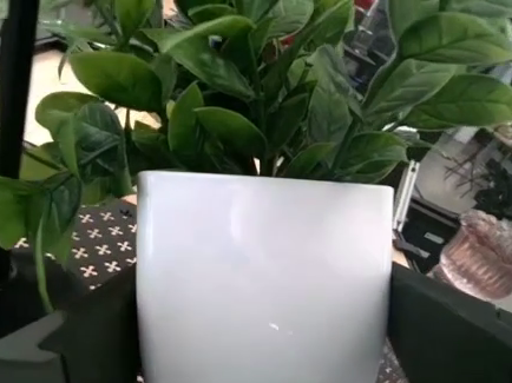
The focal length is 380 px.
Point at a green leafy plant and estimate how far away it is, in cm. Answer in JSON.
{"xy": [256, 105], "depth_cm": 9.0}
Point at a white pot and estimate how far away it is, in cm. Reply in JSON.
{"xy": [263, 249], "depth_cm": 7.7}
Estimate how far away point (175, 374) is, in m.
0.080
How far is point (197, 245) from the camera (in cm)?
7.7
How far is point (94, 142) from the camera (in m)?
0.093
